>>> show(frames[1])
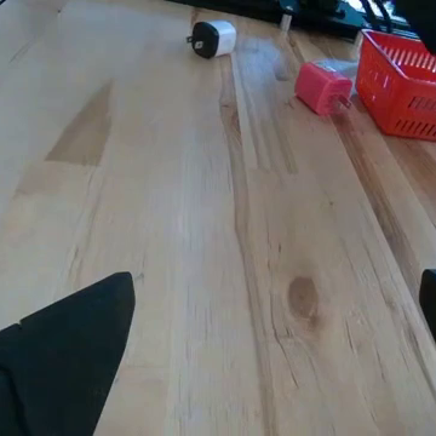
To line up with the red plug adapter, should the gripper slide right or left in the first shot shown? Right.
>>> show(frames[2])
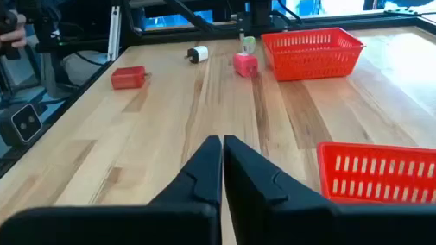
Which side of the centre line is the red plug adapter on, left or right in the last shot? Left.
